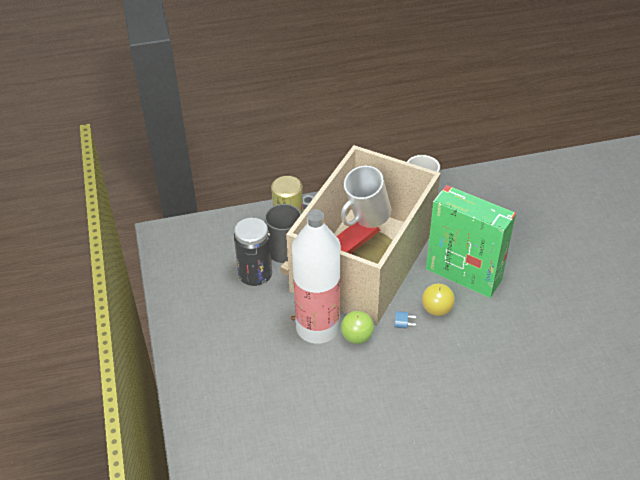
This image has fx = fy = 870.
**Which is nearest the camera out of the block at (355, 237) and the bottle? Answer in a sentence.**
From the camera's viewpoint, the closer of the block at (355, 237) and the bottle is the bottle.

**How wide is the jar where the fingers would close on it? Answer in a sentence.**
The physical width of the jar comes out to 0.07 metres.

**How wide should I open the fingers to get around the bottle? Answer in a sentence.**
The real width of the bottle is roughly 0.08 metres.

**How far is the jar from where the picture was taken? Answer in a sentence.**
The scene depth at the jar is 1.75 metres.

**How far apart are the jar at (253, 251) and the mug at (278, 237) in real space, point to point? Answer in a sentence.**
The 3D distance between the jar at (253, 251) and the mug at (278, 237) comes to 0.09 metres.

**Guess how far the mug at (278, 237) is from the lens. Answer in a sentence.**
The camera's distance to the mug at (278, 237) comes out to 1.82 metres.

